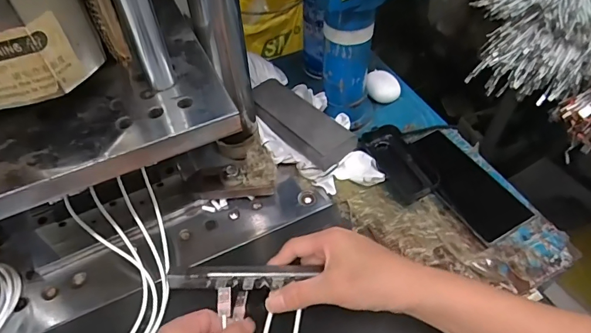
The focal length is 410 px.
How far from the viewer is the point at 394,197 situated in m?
0.502

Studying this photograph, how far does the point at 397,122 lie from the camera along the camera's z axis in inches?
22.98

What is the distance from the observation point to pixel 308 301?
0.373 meters

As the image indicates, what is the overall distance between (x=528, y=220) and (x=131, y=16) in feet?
1.505

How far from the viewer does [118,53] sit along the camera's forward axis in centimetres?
35.9

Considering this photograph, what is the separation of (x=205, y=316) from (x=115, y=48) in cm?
25.3

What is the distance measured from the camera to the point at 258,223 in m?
0.492

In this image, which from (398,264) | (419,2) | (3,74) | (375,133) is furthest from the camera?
(419,2)

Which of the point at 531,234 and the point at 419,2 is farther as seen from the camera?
the point at 419,2

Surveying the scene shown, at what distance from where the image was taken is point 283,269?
41.9 centimetres

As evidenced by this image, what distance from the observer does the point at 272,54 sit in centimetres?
131.4

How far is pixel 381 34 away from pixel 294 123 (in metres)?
1.323

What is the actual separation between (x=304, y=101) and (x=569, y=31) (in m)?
0.486

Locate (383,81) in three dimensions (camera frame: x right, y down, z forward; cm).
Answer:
(12.5, -12.1, 59.4)

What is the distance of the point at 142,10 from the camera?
0.303 meters

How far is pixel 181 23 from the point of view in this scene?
1.320ft

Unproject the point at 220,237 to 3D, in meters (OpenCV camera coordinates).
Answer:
(-0.087, 0.083, 0.482)

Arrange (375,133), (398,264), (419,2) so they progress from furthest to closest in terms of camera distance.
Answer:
(419,2) → (375,133) → (398,264)

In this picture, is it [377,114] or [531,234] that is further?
[377,114]

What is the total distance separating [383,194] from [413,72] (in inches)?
53.71

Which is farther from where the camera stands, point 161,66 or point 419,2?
point 419,2

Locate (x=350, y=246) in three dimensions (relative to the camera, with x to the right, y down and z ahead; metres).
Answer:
(0.051, 0.074, 0.382)

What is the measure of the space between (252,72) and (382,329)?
1.224 feet
